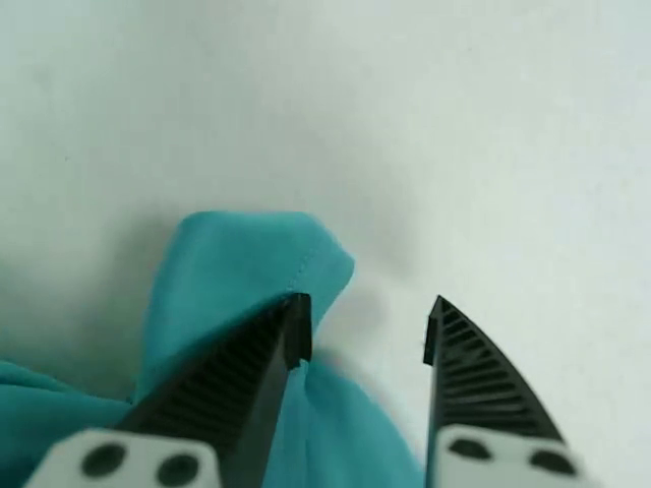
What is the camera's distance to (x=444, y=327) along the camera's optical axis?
113mm

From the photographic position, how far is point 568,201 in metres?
0.139

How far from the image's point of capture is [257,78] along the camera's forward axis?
13.8 cm

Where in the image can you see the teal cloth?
(235, 264)

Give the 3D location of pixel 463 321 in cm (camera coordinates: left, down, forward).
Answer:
(-3.2, 1.9, 11.4)

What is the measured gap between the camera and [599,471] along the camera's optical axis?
0.143 m

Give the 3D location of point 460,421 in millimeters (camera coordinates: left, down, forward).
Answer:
(-22, 32, 83)

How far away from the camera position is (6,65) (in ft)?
0.451

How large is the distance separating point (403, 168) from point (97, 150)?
0.093m

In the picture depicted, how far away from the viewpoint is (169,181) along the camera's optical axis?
0.140 m

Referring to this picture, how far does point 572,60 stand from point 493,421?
0.110 m

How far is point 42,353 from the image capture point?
0.144 m

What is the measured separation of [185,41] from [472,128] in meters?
0.090

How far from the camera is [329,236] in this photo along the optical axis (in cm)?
13.7

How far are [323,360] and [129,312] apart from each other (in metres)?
0.062
